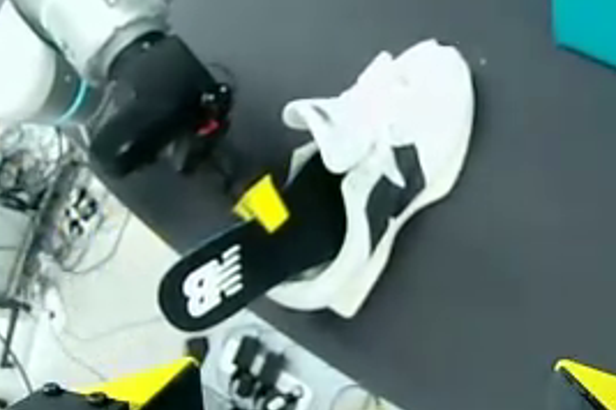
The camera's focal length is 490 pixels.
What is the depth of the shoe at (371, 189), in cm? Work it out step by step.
Real size ~ 23.2 cm
Edge pixels: (362, 302), (384, 54)
Apparent size = sqrt((384 - 362)**2 + (302 - 54)**2) = 249 px
Depth = focal length * real size / apparent size = 490 * 23.2 / 249 = 45.7 cm
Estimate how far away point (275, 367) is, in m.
1.154
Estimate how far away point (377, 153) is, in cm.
40.5
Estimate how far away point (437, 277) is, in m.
0.462
